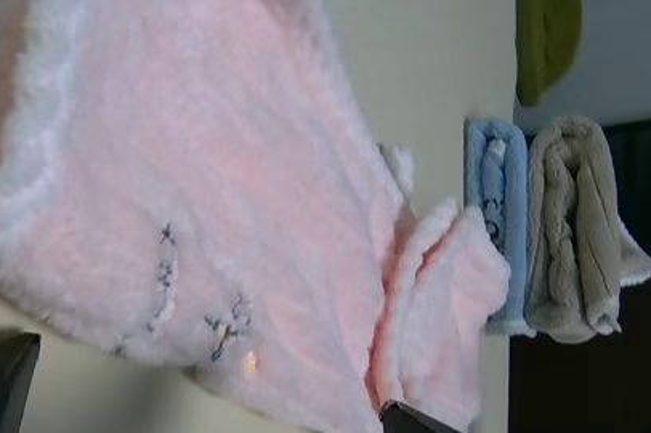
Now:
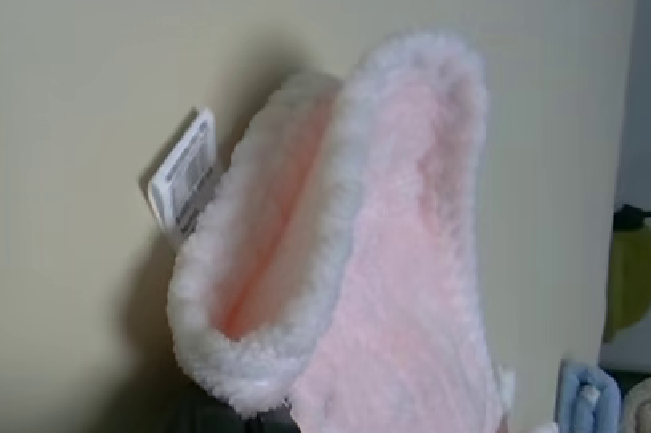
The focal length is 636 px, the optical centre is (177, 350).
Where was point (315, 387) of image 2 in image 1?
[155, 222]
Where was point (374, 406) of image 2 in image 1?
[235, 226]
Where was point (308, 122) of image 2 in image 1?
out of view
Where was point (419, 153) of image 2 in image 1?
out of view
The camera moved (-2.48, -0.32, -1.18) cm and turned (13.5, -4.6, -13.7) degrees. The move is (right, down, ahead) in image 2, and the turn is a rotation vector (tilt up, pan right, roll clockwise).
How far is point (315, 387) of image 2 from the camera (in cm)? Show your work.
Match in image 1: (155, 222)
Lens distortion: small
With the camera's turn undone = (155, 222) rotated by (-13.5, 4.6, 13.7) degrees = (218, 377)
Shift in x = 218 - 315 = -97 px
Pixels from centre = 218 - 177 = 41 px
Depth = (focal length * move right - pixels from centre * move ahead) / shift = (636 * (-2.48) - 41 * (-1.18)) / (-97) = (-1577.28 - (-48.38)) / (-97) = -1528.9 / (-97) = 15.8 cm
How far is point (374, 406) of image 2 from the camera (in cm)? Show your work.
Match in image 1: (235, 226)
Lens distortion: small
With the camera's turn undone = (235, 226) rotated by (-13.5, 4.6, 13.7) degrees = (295, 399)
Shift in x = 295 - 374 = -79 px
Pixels from centre = 295 - 177 = 118 px
Depth = (focal length * move right - pixels from centre * move ahead) / shift = (636 * (-2.48) - 118 * (-1.18)) / (-79) = (-1577.28 - (-139.24)) / (-79) = -1438.04 / (-79) = 18.2 cm
